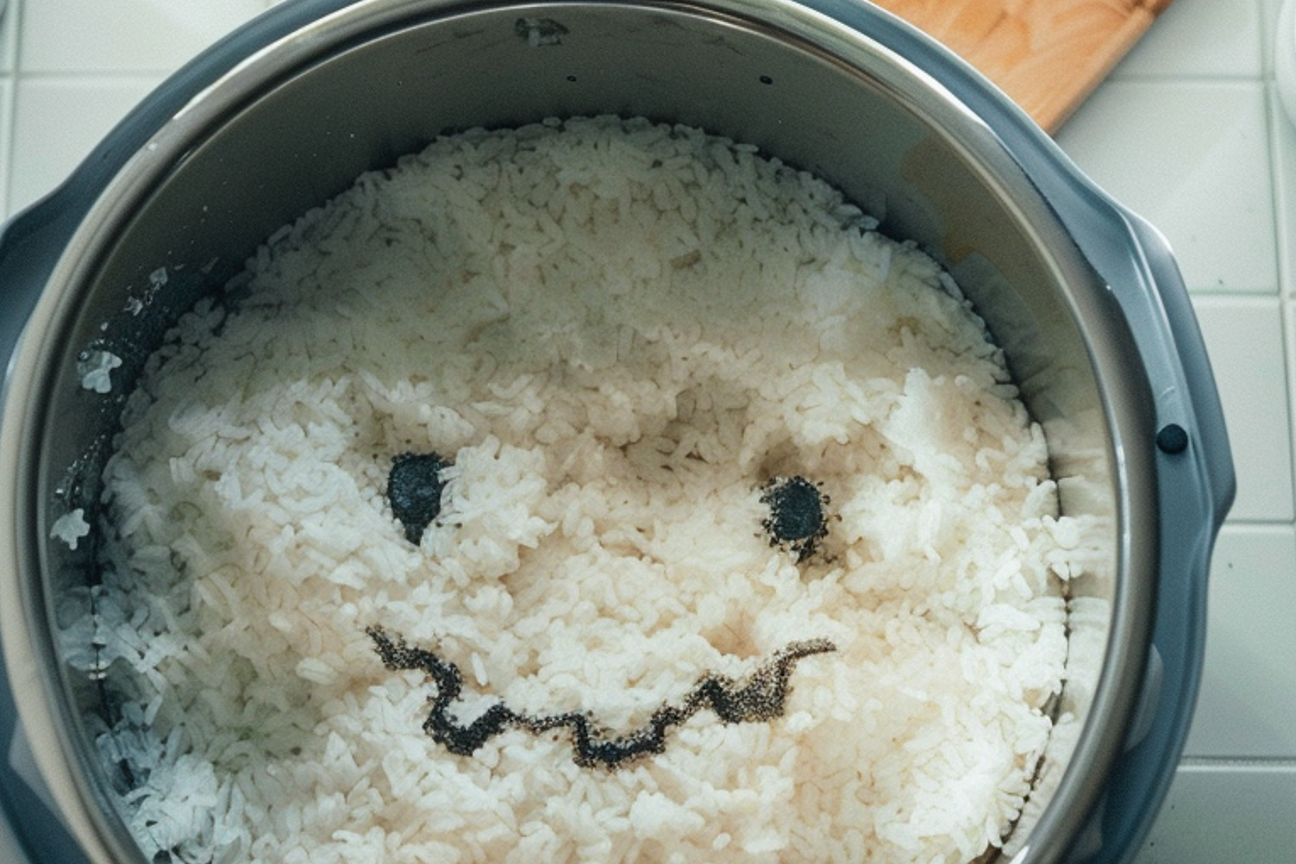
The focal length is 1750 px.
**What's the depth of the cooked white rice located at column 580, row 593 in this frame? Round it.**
0.47 m or so.

